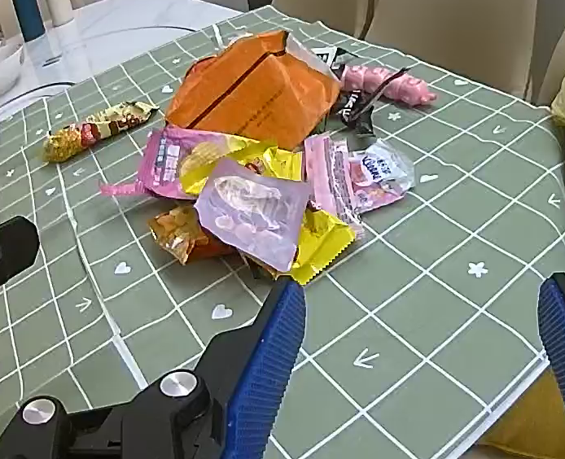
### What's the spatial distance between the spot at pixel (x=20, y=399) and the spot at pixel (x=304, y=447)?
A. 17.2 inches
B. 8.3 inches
B

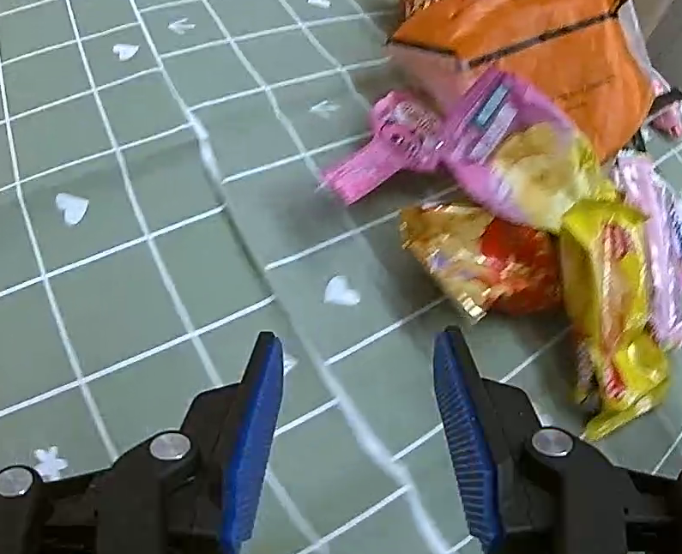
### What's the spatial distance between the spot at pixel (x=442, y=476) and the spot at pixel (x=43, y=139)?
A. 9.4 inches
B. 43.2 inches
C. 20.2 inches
A

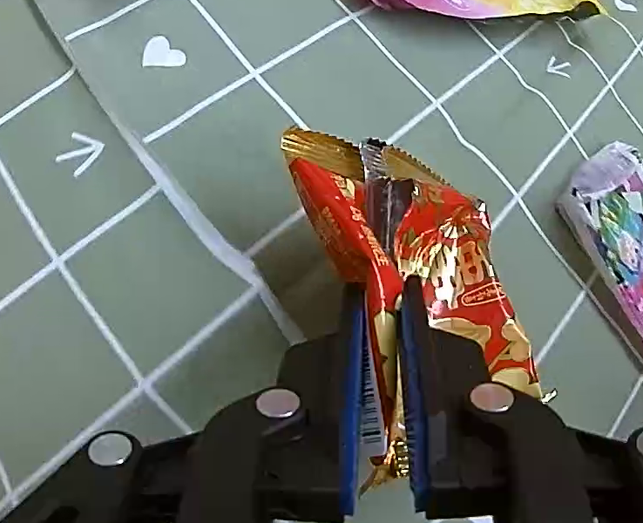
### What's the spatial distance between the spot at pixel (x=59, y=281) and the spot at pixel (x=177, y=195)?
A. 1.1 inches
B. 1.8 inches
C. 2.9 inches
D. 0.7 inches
B

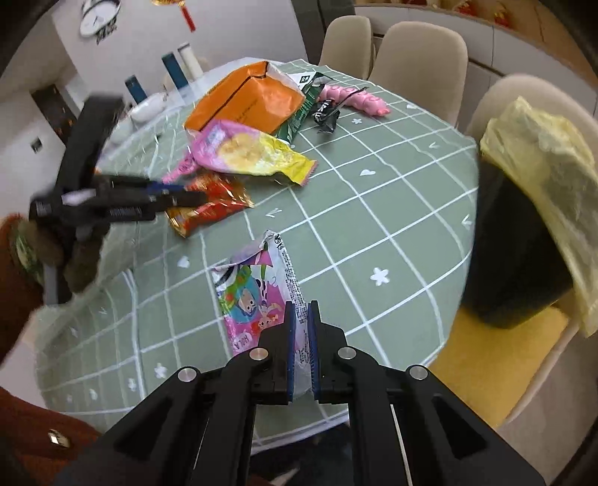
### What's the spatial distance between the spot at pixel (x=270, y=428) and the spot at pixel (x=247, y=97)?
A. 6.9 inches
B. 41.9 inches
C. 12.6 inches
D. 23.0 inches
C

